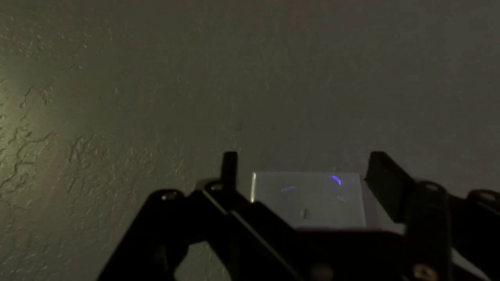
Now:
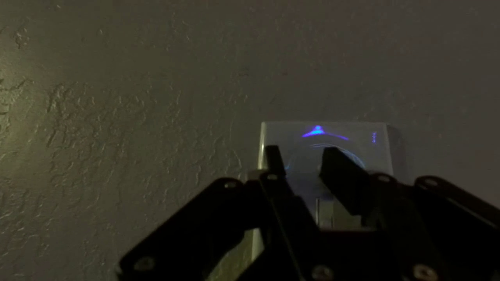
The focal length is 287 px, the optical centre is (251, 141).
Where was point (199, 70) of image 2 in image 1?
[199, 125]
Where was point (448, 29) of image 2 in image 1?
[411, 90]
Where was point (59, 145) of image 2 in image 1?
[79, 192]
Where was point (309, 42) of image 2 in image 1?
[294, 100]
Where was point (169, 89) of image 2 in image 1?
[174, 142]
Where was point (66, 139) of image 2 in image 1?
[85, 186]
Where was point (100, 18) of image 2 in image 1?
[115, 77]
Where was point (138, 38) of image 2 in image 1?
[148, 96]
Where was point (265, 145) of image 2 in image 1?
[255, 192]
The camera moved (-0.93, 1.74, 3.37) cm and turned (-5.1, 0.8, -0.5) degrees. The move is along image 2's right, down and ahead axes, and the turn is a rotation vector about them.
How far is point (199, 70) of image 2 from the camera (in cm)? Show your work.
Match in image 1: (199, 125)
Lens distortion: small
With the camera's turn undone = (199, 125) rotated by (5.1, -0.8, 0.5) degrees = (195, 99)
Parallax in y = 99 − 70 = 29 px
Pixels from centre = 99 − 141 = -42 px
Depth = (focal length × move down − pixels from centre × move ahead) ÷ parallax = (287 × 1.74 − (-42) × 3.37) ÷ 29 = (499.38 − (-141.54)) ÷ 29 = 640.92 ÷ 29 = 22.1 cm
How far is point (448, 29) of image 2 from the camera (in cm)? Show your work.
Match in image 1: (411, 90)
Lens distortion: small
With the camera's turn undone = (411, 90) rotated by (5.1, -0.8, 0.5) degrees = (409, 65)
Parallax in x = 409 − 448 = -39 px
Pixels from centre = 409 − 251 = 158 px
Depth = (focal length × move right − pixels from centre × move ahead) ÷ parallax = (287 × (-0.93) − 158 × 3.37) ÷ (-39) = (-266.91 − 532.46) ÷ (-39) = -799.37 ÷ (-39) = 20.5 cm
